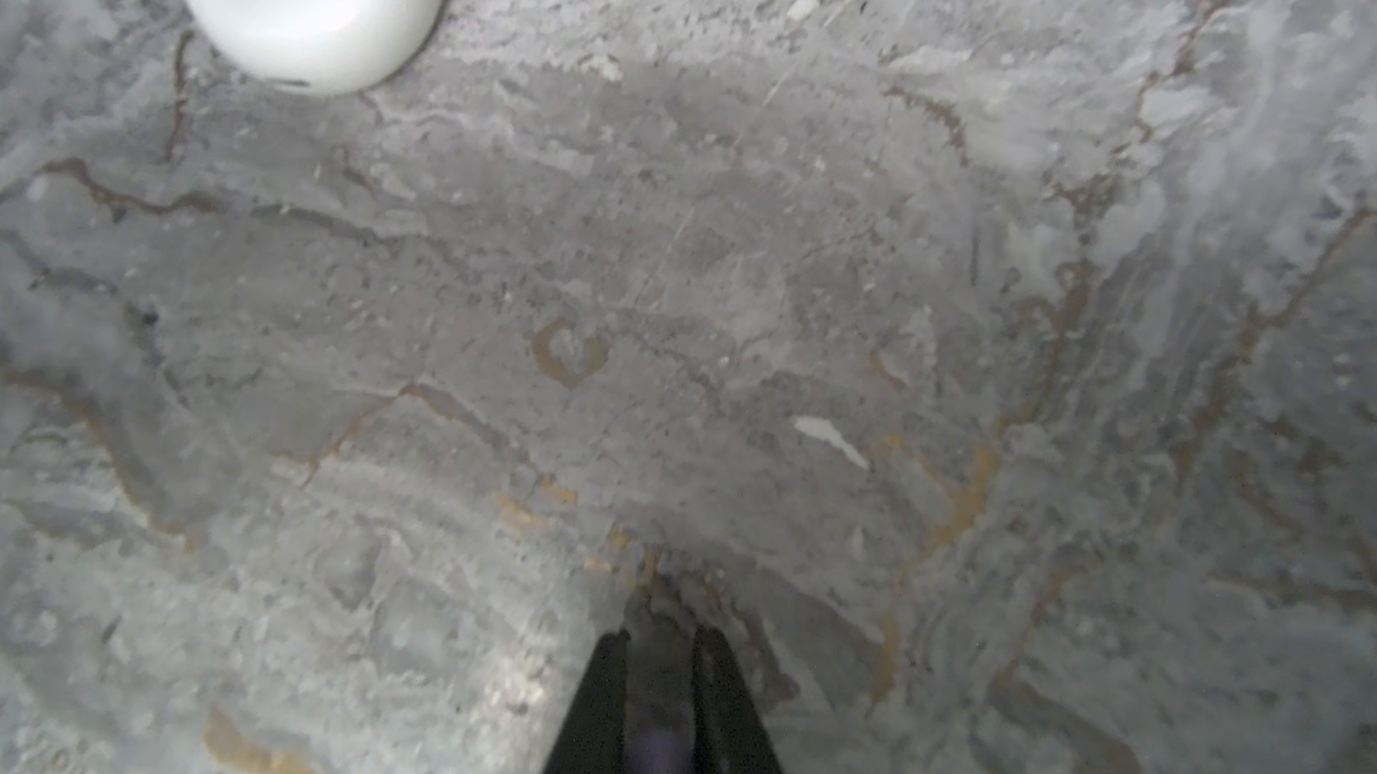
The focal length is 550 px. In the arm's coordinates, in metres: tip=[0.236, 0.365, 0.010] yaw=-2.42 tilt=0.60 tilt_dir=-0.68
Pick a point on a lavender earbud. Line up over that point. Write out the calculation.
Lavender earbud: pixel (655, 767)
Spot straight below the gripper: (659, 654)
Error right in the image ≈ 0.000 m
Error up in the image ≈ -0.016 m
Image right, in the arm's axes = (cos(yaw), sin(yaw)) = (cos(-2.42), sin(-2.42)) = (-0.751, -0.661)
Image up, in the arm's axes = (-sin(yaw), cos(yaw)) = (0.661, -0.751)
Move = error right × image right + error up × image up = 0.000 × (-0.751, -0.661) + (-0.016) × (0.661, -0.751) = (-0.011, 0.012) m
Target = tip + move = (0.236, 0.365) + (-0.011, 0.012) = (0.225, 0.377) m
Distance to move = √((-0.011)² + 0.012²) = 0.016 m
Lined up before moving (within 0.02 m)? 0.016 < 0.02, so yes
